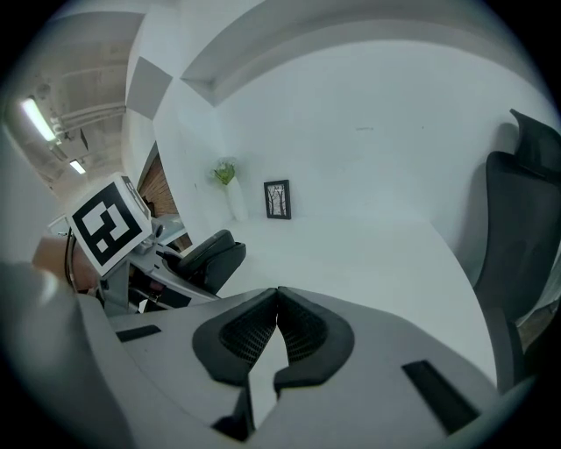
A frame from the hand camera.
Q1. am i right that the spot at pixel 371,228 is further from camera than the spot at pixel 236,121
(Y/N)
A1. N

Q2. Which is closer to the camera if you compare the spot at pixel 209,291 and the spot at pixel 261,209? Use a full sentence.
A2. Between the spot at pixel 261,209 and the spot at pixel 209,291, the nearer to the camera turns out to be the spot at pixel 209,291.

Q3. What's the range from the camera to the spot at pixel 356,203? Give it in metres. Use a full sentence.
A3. Seen from the camera, the spot at pixel 356,203 lies at a depth of 0.387 m.

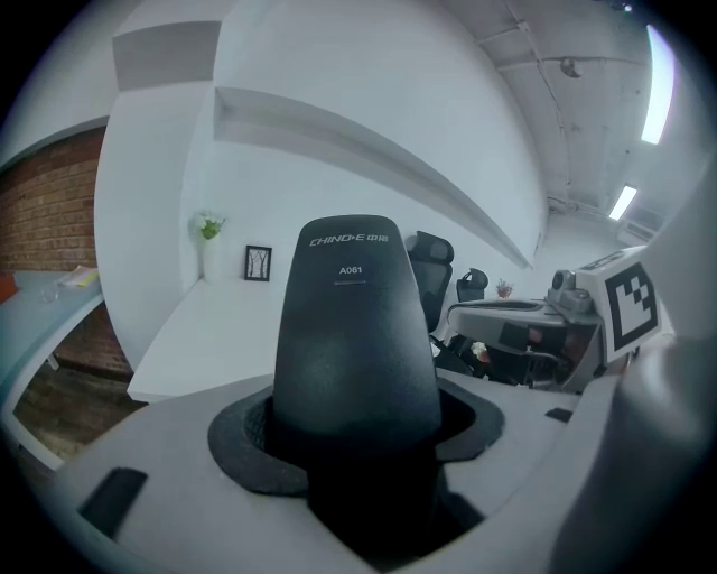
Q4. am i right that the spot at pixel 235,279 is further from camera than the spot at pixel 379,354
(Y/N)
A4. Y

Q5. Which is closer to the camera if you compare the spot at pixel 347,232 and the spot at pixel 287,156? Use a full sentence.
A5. Between the spot at pixel 287,156 and the spot at pixel 347,232, the nearer to the camera turns out to be the spot at pixel 347,232.

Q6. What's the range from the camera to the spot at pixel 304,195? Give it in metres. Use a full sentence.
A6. Seen from the camera, the spot at pixel 304,195 lies at a depth of 0.661 m.

